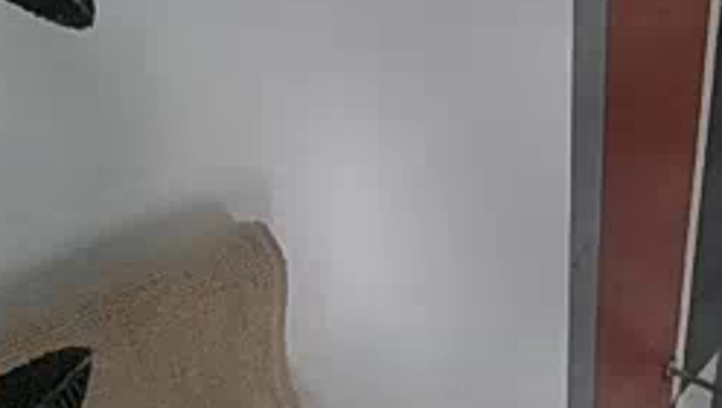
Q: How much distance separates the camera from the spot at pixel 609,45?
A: 2.16 m
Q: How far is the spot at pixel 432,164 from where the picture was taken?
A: 0.42 m
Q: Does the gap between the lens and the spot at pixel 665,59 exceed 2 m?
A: Yes
